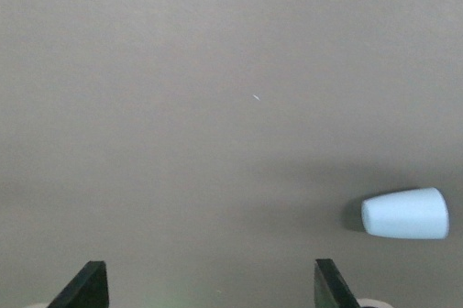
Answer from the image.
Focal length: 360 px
Question: How broad is the cup at 413,214 (cm)? Format: JSON
Answer: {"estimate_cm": 7.1}

Question: Report the depth value at the cup at 413,214. Answer in cm. Format: JSON
Answer: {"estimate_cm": 52.3}

